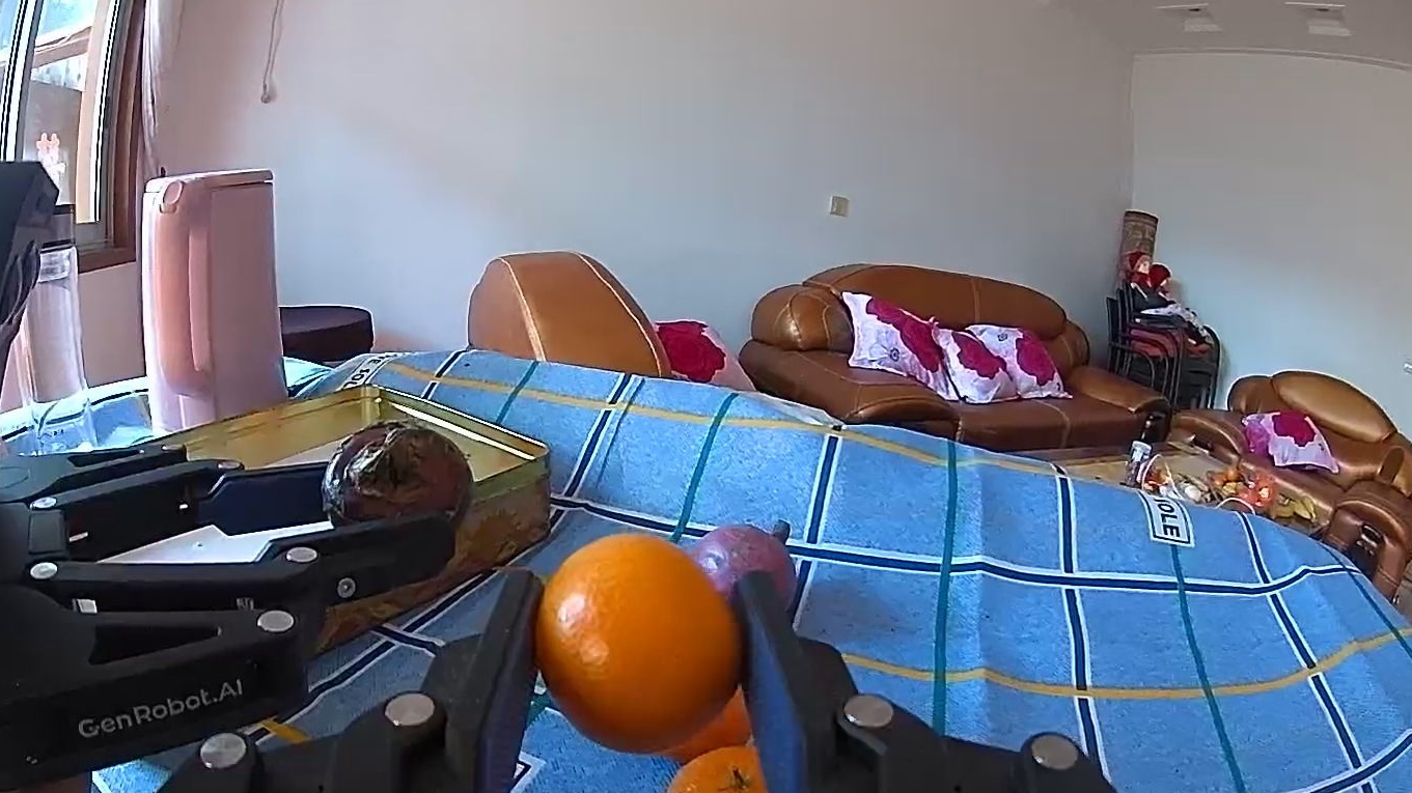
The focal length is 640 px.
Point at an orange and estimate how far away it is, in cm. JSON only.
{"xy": [634, 634], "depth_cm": 9.4}
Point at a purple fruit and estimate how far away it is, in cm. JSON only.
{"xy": [731, 550], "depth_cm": 27.9}
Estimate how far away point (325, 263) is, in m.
2.309
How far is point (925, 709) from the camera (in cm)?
23.1
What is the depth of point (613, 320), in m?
1.388
